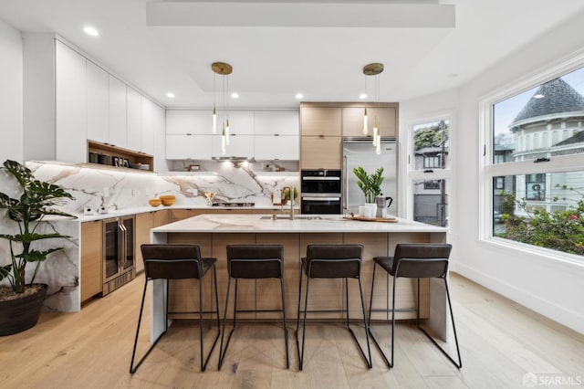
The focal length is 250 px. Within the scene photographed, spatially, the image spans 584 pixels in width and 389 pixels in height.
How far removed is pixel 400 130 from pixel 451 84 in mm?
980

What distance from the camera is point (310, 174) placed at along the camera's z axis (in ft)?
14.5

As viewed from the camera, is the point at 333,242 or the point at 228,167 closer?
the point at 333,242

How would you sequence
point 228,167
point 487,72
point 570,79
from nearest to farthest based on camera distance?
point 570,79, point 487,72, point 228,167

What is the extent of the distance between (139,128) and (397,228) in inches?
157

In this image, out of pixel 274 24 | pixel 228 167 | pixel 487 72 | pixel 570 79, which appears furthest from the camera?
pixel 228 167

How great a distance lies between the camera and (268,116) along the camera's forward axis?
471 cm

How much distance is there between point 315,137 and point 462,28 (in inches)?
95.0

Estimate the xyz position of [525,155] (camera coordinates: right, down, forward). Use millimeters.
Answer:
(2664, -443, 2865)

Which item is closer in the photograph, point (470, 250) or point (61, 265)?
point (61, 265)

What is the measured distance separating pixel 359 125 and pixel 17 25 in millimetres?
4343

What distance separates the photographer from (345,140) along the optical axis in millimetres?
4371

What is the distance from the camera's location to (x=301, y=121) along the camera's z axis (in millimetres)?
4398

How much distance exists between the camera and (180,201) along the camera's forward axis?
5.06 m

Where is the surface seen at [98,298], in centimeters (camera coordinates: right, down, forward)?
(-219, 117, 283)

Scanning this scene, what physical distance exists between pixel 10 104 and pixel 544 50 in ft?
17.6

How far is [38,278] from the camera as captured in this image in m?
2.50

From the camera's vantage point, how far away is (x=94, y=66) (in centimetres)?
301

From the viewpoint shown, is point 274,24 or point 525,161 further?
point 525,161

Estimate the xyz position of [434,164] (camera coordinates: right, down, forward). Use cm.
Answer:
(232, -48, 407)

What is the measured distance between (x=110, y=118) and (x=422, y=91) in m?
4.55

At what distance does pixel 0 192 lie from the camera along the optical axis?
238 centimetres

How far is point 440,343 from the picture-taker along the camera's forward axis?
2.04 meters
